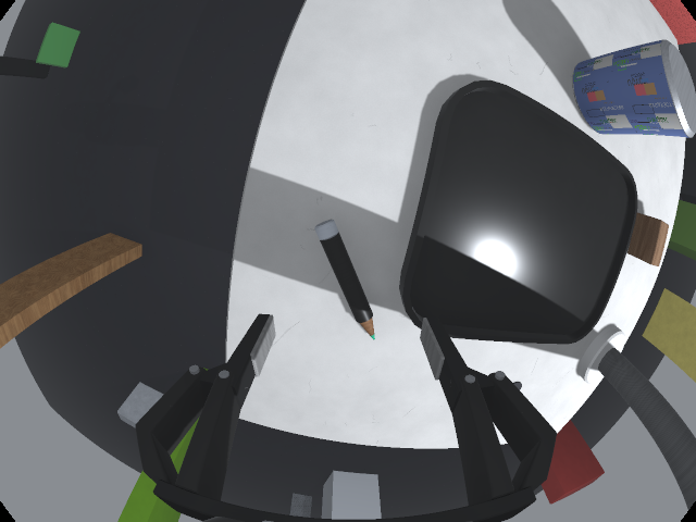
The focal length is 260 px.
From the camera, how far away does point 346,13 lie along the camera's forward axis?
0.130 meters

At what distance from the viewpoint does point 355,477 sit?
1.550 m

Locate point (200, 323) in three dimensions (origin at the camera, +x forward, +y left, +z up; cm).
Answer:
(112.3, 72.1, -30.6)

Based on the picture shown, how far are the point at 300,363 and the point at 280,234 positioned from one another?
4.71 inches

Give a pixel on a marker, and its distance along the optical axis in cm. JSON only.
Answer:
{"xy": [345, 274], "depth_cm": 18.0}

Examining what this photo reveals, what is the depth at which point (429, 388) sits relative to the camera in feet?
0.780

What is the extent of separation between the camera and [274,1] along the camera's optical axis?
65.4cm

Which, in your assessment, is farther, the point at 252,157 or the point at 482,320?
the point at 482,320

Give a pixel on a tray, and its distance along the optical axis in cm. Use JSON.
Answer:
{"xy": [516, 222], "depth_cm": 17.8}

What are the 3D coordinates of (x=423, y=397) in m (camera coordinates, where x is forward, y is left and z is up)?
(0.242, -0.079, -0.143)

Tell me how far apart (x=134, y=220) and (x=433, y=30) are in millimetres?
1349

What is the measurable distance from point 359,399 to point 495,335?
146 mm

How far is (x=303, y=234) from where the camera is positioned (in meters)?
0.185

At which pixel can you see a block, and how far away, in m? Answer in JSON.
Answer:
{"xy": [641, 239], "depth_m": 0.166}

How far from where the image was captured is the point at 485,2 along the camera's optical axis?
0.118 metres

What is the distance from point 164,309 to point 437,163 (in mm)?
1407

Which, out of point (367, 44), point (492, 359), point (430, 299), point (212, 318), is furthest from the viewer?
point (212, 318)

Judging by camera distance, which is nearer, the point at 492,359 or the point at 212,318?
the point at 492,359

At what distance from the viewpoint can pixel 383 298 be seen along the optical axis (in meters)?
0.202

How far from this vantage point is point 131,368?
4.177ft
